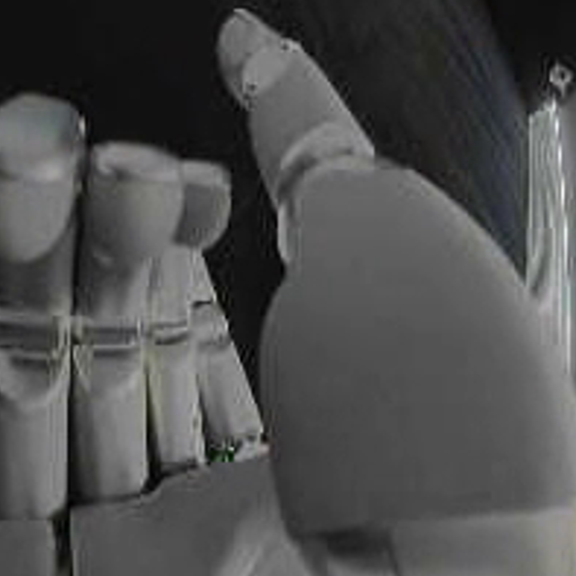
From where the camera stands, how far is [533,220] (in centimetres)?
210.8

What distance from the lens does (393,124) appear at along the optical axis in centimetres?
117.7

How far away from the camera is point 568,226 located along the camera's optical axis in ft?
6.293

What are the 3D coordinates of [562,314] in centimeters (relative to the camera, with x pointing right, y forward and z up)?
(134.3, 167.7, -13.7)

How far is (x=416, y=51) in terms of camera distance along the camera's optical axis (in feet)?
4.510

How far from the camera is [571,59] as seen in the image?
7.662 feet

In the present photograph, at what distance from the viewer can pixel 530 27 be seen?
2338 millimetres

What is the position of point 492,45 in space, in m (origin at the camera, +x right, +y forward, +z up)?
(1.381, 2.209, 1.247)

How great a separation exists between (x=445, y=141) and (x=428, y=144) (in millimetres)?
160

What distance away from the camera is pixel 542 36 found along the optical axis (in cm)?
233.4

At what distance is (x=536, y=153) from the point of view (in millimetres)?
2388

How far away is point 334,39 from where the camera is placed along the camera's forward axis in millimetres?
1028

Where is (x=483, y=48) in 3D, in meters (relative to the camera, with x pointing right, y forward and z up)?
(1.203, 2.029, 1.123)
